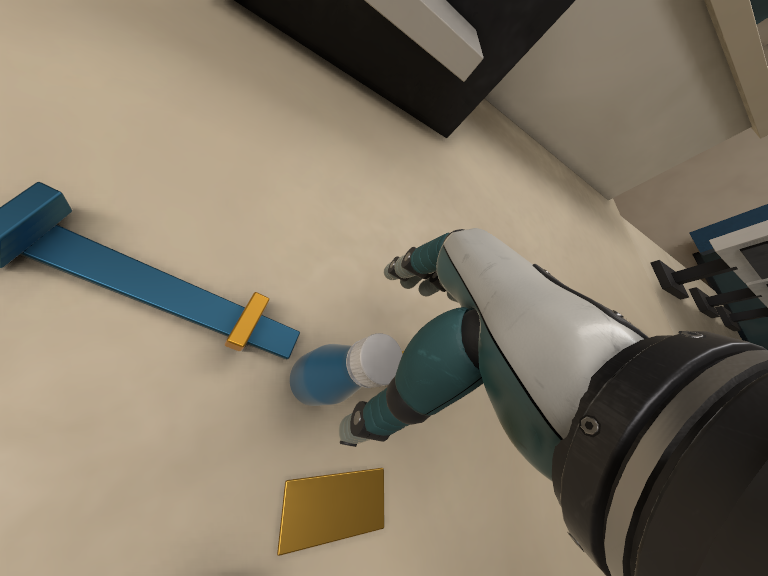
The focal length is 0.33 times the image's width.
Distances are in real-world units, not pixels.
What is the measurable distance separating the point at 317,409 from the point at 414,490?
141 millimetres

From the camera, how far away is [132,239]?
9.52 inches

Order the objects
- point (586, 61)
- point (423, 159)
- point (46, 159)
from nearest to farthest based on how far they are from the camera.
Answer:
1. point (46, 159)
2. point (423, 159)
3. point (586, 61)

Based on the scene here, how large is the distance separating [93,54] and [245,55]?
17.3 cm

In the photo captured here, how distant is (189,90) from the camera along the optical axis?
322 millimetres

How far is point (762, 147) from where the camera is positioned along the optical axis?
273.9 cm

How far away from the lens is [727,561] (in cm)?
3.5

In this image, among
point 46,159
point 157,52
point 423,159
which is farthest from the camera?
point 423,159

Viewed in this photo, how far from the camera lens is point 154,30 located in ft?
1.068

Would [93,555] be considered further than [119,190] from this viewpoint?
No

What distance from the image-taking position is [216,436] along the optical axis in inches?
8.87

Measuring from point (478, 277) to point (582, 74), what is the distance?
107.5 cm

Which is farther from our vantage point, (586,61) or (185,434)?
(586,61)

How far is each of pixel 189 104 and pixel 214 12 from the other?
18.8 centimetres

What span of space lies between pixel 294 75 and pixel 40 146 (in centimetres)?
32.5

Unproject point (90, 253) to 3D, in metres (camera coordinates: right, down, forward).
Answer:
(-0.229, -0.027, 0.217)

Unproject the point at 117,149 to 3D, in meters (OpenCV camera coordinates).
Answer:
(-0.250, -0.130, 0.260)

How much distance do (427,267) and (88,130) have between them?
1.097 feet

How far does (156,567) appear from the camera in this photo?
18.5cm

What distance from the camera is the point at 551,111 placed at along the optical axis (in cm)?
90.1

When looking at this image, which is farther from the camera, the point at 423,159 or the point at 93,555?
the point at 423,159

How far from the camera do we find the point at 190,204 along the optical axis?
278 millimetres

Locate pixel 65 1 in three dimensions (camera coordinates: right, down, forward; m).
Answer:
(-0.323, -0.291, 0.282)
